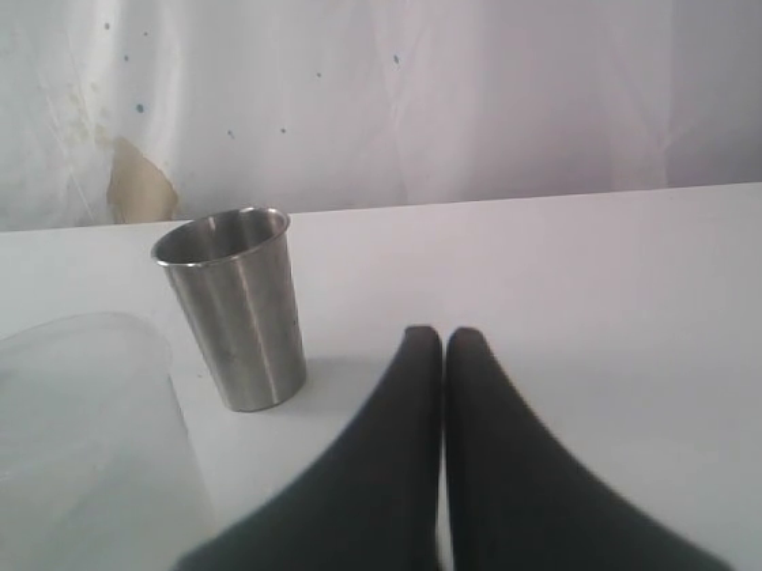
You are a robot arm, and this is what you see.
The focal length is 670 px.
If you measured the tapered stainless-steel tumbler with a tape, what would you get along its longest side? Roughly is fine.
13 centimetres.

